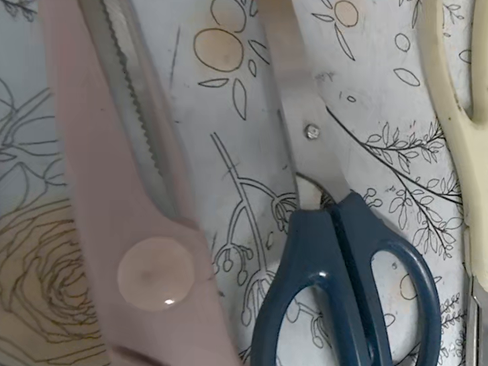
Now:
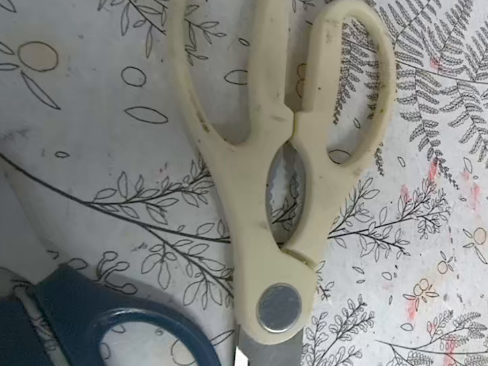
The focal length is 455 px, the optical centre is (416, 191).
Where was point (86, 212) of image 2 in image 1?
[360, 151]
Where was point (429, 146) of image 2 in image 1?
out of view
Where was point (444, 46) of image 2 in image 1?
out of view
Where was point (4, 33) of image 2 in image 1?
out of view
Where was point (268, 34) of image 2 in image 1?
out of view
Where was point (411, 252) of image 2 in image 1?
out of view
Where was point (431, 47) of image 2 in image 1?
out of view
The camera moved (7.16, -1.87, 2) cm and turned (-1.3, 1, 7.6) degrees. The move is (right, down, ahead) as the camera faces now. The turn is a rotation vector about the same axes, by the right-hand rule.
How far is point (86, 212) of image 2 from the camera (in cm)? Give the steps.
Match in image 1: (360, 151)
Lens distortion: small
With the camera's turn undone = (360, 151) rotated by (1.3, -1, -7.6) degrees = (346, 149)
Disparity in x = 346 − 86 = 260 px
Pixels from centre = 346 − 416 = -70 px
Depth = (focal length × move right − pixels from centre × move ahead) / disparity = (455 × 7.16 − (-70) × 2) / 260 = (3257.8 − (-140)) / 260 = 3397.8 / 260 = 13.1 cm
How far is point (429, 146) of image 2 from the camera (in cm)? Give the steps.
Match in image 1: out of view, so can't triangulate
Depth by eye ≈ 20.8 cm
